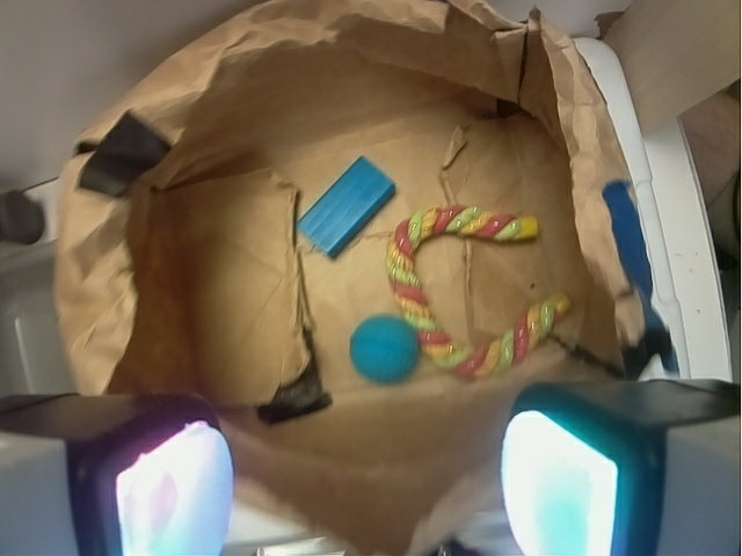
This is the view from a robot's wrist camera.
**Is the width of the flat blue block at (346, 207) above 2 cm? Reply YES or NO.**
YES.

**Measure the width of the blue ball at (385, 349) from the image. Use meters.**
Around 0.040 m.

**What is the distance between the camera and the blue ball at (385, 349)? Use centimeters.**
Around 21.3 cm.

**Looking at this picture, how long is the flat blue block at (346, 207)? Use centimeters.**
Around 6.2 cm.

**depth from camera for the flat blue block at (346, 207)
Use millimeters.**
Around 238 mm.

